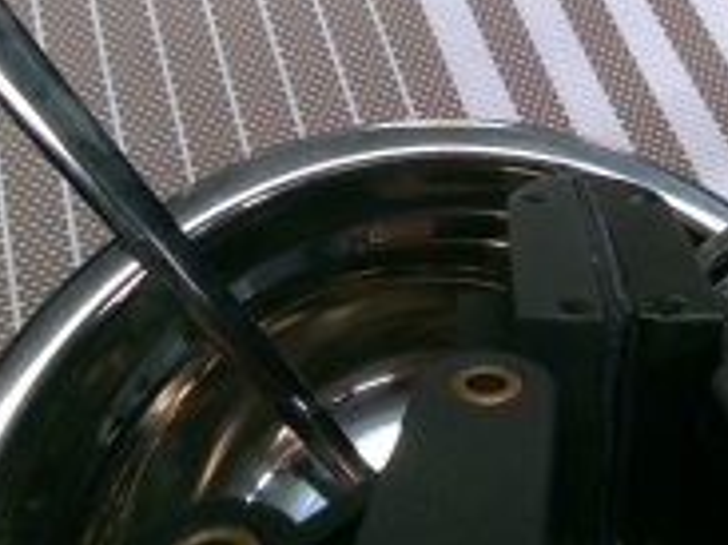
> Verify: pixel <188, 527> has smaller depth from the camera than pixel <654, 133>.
Yes.
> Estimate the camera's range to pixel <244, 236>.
5.3 in.
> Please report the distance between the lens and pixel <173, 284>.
5.1 in.
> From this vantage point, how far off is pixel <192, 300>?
5.1 in.
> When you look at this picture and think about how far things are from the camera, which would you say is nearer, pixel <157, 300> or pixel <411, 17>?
Pixel <157, 300>.
